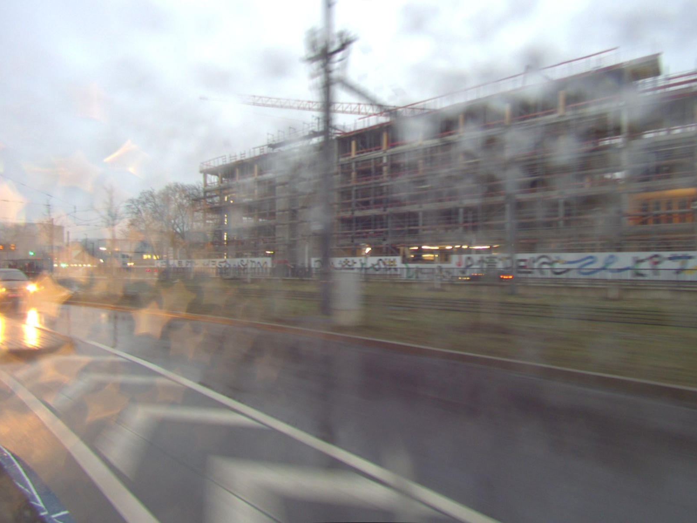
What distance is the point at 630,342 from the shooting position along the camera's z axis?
299 inches

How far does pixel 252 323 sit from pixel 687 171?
1579 inches

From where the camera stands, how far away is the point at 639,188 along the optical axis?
3566cm

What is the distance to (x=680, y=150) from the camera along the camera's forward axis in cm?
3785

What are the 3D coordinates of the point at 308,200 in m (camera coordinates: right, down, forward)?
(-5.95, -8.83, 65.22)

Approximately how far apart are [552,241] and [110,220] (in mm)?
36773

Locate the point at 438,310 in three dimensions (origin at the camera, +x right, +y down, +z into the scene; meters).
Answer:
(3.22, 1.69, 15.27)

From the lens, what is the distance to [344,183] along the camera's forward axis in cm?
6247

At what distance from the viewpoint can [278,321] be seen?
10449 mm

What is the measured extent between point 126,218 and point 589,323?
72.2 ft

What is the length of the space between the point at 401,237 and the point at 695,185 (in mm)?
29485

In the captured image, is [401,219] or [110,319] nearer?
[110,319]

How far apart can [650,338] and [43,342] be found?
38.3 ft

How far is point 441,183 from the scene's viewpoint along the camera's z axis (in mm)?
53788

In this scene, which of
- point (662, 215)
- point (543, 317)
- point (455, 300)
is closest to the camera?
point (543, 317)

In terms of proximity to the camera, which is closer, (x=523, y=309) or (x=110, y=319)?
(x=523, y=309)

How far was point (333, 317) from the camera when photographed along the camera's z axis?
11149 mm

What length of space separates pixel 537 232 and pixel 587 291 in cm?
2098

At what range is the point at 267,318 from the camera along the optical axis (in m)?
11.0

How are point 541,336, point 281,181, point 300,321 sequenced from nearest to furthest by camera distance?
point 541,336 < point 300,321 < point 281,181

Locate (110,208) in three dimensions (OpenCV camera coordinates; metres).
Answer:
(-12.12, -2.63, 22.82)

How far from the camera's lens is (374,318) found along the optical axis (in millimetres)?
11218

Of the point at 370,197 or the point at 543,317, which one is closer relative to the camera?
the point at 543,317
